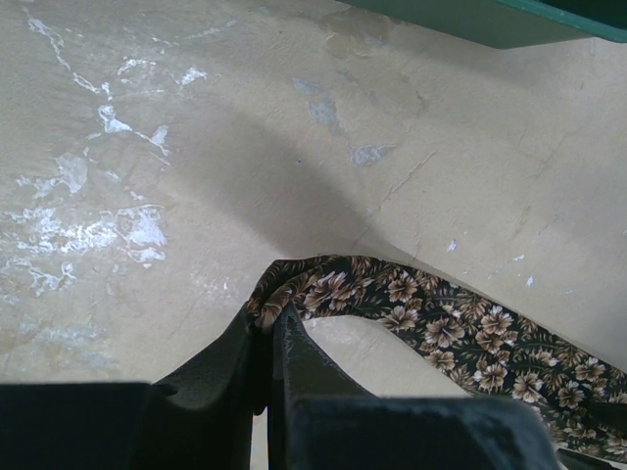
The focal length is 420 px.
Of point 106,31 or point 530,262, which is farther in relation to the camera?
point 530,262

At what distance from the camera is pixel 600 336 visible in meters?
0.334

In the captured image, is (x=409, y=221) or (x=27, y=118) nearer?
(x=27, y=118)

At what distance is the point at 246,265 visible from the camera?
25.3 cm

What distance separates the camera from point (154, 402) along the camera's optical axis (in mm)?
37

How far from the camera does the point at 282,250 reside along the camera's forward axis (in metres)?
0.256

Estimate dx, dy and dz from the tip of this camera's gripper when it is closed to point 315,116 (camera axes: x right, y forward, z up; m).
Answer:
(0.016, 0.093, 0.094)

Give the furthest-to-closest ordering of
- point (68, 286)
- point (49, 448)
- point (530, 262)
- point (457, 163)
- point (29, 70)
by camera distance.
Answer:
point (530, 262) > point (457, 163) > point (68, 286) > point (29, 70) > point (49, 448)

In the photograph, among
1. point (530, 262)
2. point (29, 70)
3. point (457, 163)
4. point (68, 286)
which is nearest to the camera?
point (29, 70)

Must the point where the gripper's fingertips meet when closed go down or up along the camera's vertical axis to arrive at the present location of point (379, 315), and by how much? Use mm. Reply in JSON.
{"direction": "down", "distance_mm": 26}

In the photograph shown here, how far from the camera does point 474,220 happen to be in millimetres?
282

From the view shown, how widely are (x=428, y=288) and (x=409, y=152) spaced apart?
0.091 metres

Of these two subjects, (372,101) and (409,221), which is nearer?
(372,101)

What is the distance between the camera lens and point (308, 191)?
25.1 centimetres

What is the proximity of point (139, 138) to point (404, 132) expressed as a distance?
0.151m

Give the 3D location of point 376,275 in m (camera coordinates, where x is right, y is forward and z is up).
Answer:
(0.039, 0.265, -0.025)

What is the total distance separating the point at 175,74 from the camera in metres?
0.218

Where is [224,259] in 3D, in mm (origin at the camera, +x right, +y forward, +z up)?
(-53, 249, -15)

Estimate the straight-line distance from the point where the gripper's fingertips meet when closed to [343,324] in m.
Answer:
0.140

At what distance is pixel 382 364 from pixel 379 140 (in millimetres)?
153

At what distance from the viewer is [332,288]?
24.8 cm

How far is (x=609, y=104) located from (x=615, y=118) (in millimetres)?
11

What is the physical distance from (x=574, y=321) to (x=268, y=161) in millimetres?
262

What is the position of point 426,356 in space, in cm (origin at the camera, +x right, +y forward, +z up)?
(7.9, 29.9, -8.6)

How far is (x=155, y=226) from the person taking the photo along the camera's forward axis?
235 millimetres

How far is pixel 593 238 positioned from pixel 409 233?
143mm

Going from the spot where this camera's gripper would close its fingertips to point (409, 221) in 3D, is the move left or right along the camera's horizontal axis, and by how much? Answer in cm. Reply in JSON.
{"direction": "right", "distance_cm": 7.5}
